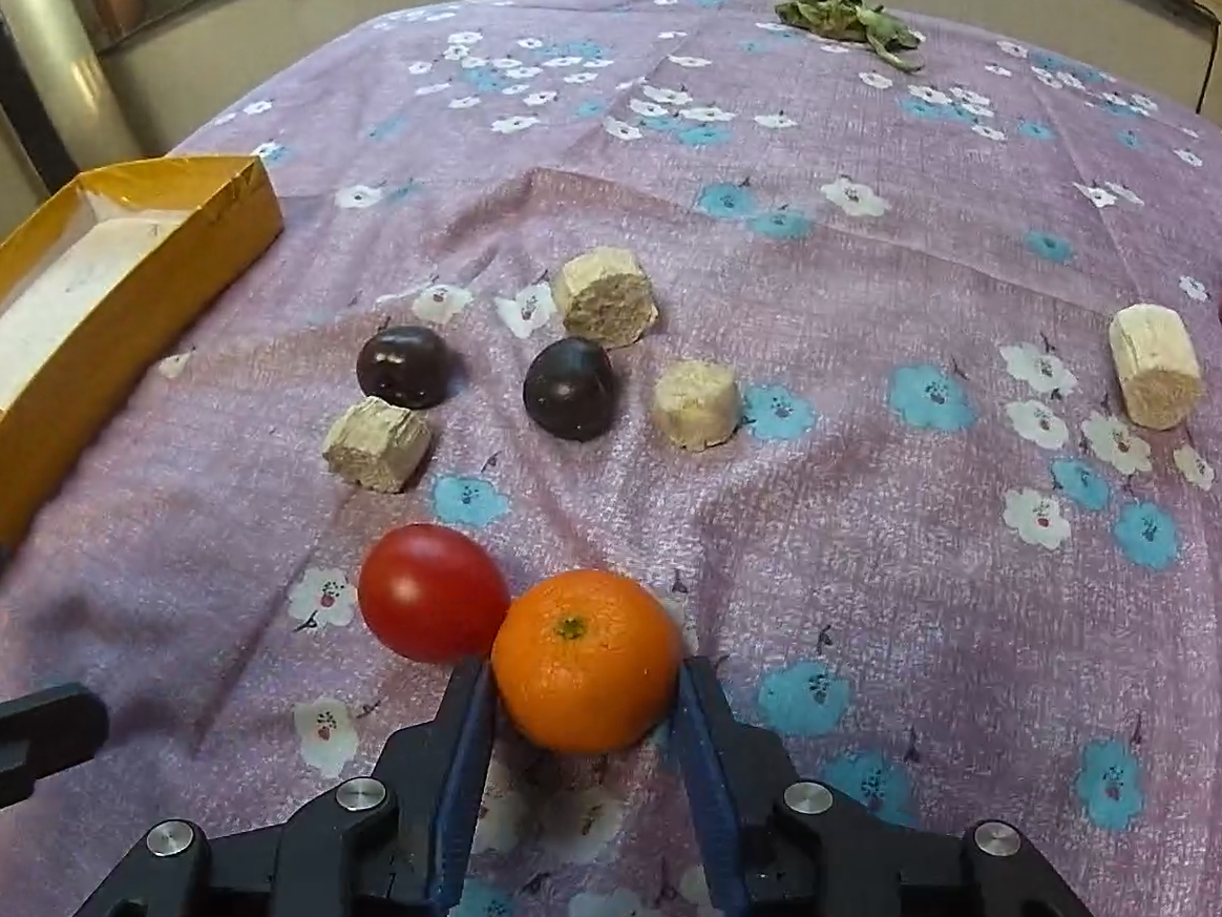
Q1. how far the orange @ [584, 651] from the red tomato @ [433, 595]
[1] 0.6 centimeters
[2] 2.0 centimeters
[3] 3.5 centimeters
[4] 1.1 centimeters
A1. 3

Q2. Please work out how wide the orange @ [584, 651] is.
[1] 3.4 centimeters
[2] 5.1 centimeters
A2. 1

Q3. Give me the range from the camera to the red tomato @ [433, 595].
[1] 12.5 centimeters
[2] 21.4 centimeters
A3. 1

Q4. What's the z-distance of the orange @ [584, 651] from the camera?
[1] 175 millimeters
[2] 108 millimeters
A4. 2

